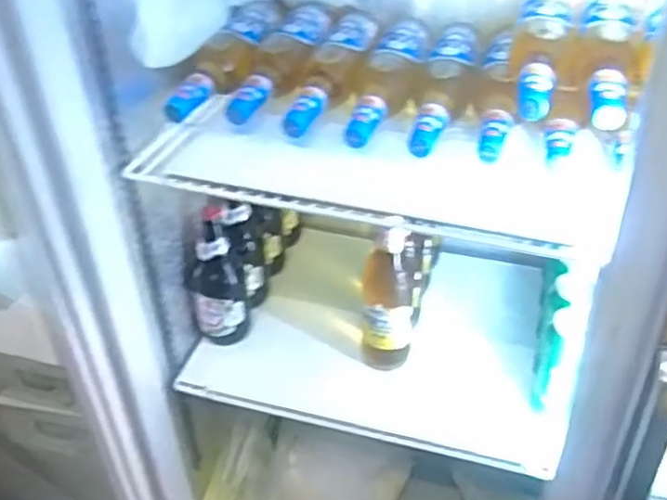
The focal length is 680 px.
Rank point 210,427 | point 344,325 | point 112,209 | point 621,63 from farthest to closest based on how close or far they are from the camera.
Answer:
point 210,427 → point 344,325 → point 112,209 → point 621,63

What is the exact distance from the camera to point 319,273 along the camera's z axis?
3.773ft

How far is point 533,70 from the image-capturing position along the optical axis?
689 millimetres

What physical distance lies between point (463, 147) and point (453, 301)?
1.155 feet

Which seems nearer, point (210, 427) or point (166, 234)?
point (166, 234)

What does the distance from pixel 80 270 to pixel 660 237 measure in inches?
22.32

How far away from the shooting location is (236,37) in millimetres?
885

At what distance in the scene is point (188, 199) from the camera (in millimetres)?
953

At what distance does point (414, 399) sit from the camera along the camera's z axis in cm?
96.2

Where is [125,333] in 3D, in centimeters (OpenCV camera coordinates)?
(-25.0, 10.0, 86.3)

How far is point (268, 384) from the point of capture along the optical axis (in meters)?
0.987

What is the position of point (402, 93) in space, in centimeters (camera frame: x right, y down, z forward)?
(8.4, -19.1, 81.6)

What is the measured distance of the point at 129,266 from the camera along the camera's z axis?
83.0 cm

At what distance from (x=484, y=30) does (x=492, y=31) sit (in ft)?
0.041

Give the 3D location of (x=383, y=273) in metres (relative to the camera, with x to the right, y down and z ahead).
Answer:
(0.065, 0.029, 0.885)

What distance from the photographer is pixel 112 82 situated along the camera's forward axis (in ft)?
2.402

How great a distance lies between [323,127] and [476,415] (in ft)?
1.440

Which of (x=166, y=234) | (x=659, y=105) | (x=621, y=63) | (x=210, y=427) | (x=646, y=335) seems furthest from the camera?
(x=210, y=427)

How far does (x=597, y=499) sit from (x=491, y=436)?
209 millimetres

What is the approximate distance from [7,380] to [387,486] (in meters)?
1.074

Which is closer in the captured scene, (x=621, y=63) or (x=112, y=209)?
(x=621, y=63)

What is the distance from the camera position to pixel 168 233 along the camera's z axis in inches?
35.80
